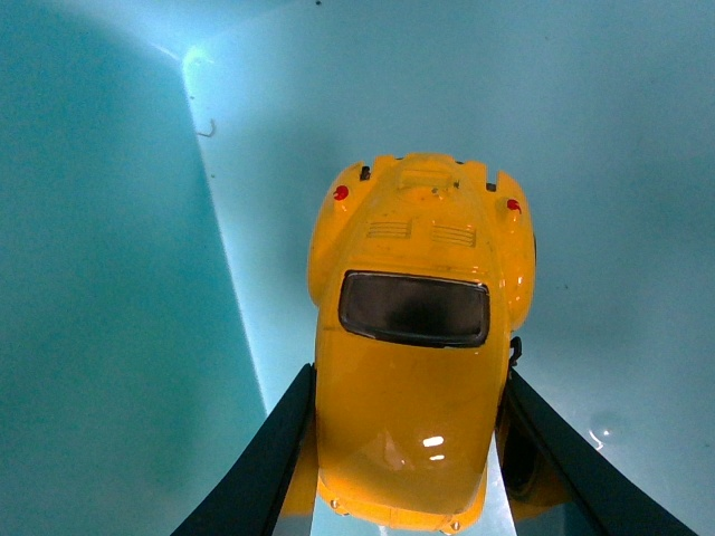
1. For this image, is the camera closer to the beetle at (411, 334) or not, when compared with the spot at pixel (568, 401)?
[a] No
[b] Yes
b
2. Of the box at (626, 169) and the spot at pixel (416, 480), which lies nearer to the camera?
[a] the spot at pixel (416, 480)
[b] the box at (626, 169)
a
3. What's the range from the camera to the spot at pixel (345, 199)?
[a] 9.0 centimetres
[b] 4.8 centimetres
a
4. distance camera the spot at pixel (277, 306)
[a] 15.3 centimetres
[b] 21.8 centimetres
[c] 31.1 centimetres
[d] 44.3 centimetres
a
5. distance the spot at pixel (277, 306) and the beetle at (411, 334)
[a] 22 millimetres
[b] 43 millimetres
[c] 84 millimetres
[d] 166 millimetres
c
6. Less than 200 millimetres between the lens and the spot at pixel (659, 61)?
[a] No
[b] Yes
b
